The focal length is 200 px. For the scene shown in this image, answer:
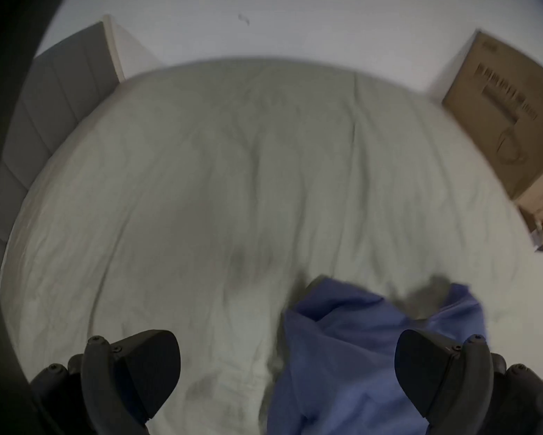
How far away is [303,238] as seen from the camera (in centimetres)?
21.9

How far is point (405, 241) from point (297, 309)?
0.558ft

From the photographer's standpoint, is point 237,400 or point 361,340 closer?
point 237,400

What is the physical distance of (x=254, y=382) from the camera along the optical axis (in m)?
0.14

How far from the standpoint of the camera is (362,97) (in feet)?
1.49

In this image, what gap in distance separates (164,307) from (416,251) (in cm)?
31.3

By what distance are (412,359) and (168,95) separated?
636 millimetres

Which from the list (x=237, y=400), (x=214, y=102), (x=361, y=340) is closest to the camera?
(x=237, y=400)

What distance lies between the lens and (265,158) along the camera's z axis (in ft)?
0.94

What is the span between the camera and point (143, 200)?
243mm

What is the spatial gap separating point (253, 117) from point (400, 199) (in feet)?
0.97

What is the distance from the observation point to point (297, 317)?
0.17 m

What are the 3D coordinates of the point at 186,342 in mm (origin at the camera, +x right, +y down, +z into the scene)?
(-86, 119, 157)

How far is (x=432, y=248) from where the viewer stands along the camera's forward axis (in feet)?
0.71

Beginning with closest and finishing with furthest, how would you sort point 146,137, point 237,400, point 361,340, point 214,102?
point 237,400 < point 361,340 < point 146,137 < point 214,102

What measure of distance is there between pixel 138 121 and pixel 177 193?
290mm

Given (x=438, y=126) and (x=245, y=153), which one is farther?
(x=438, y=126)

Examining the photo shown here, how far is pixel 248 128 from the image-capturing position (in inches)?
12.94

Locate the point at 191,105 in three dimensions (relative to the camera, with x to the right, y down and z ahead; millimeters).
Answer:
(-182, -252, 382)

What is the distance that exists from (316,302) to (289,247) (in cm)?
6.6

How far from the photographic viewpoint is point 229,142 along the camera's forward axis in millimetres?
306

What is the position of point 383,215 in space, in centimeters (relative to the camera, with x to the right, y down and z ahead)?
(15.3, -0.6, 24.2)

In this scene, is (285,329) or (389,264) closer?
(285,329)
